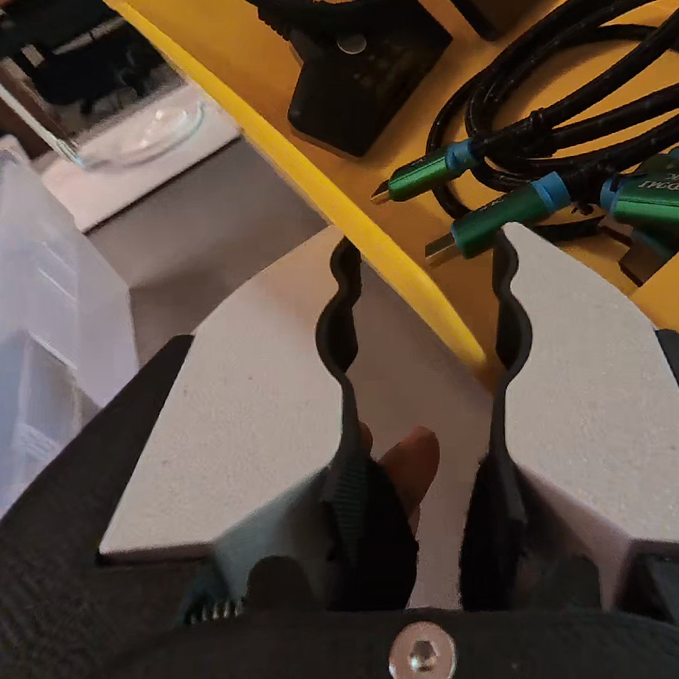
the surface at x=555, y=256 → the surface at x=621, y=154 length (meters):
0.063
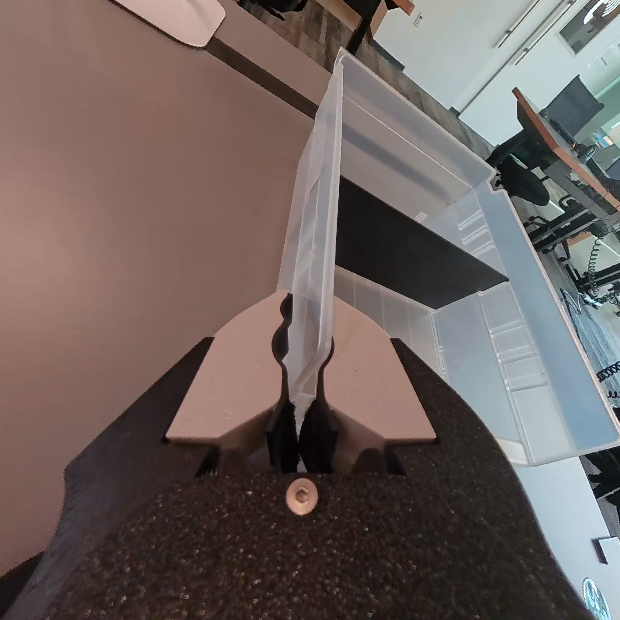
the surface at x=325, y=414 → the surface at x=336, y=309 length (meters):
0.049
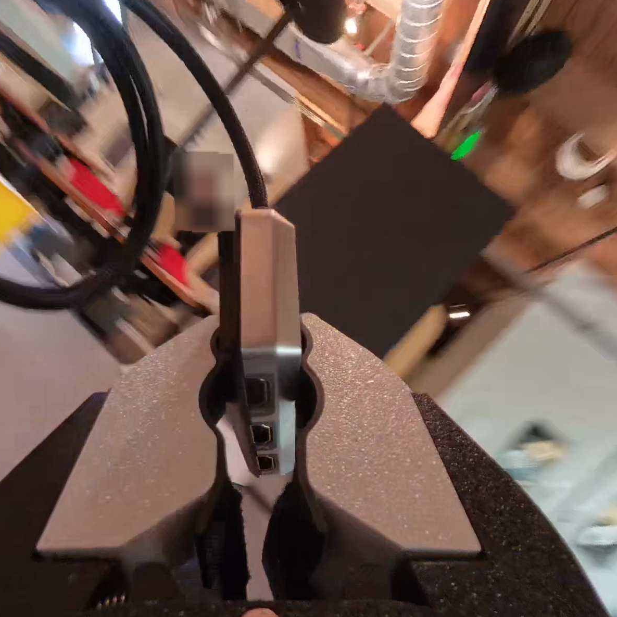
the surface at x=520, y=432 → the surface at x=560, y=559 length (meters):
5.217
